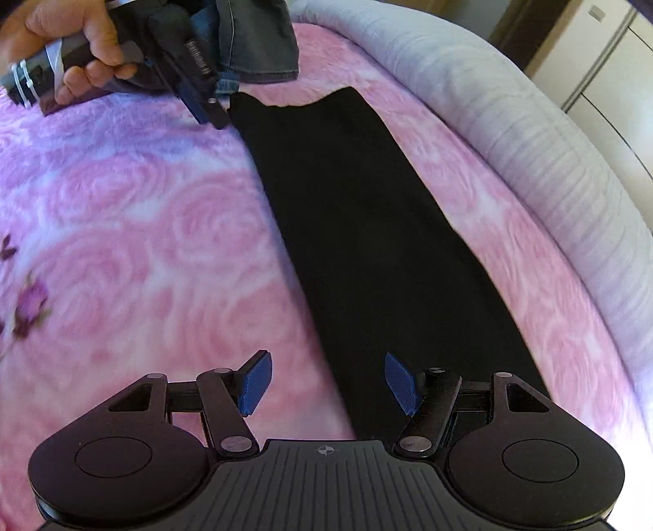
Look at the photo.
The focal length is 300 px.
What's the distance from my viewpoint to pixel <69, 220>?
19 centimetres
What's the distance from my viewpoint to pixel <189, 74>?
20 centimetres
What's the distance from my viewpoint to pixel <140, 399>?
7 centimetres
